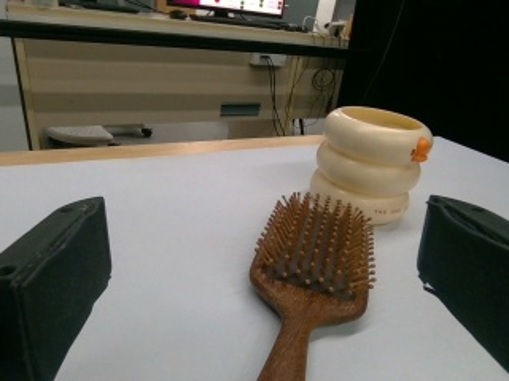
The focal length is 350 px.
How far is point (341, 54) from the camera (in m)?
1.477
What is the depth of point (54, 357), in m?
0.067
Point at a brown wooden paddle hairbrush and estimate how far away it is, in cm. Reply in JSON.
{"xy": [310, 272], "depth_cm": 22.9}
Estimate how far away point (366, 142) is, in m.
0.304
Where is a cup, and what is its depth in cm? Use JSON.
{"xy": [374, 148], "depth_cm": 30.2}
